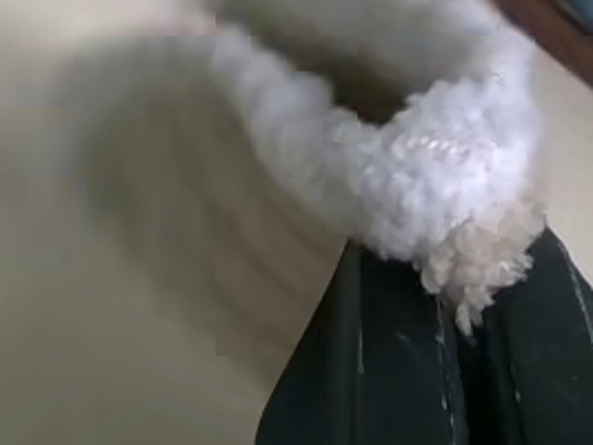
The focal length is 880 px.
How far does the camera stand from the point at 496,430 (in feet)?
0.211

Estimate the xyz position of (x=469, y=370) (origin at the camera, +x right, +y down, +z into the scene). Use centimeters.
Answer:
(1.4, 1.2, 7.0)

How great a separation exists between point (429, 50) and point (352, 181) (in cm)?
2.0

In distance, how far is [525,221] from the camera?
7.2cm

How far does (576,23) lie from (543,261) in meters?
0.454

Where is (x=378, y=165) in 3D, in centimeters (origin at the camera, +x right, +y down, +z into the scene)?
(0.7, -0.5, 7.2)

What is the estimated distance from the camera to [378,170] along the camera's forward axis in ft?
0.235

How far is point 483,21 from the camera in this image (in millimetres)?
85

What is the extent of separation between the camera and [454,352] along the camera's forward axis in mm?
68

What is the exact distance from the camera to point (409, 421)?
0.063 m

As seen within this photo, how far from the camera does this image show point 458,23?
8.5 centimetres

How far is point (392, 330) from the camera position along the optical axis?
6.7 cm

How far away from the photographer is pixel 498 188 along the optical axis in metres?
0.072

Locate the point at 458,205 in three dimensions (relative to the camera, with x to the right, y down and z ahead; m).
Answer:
(0.013, -0.001, 0.070)
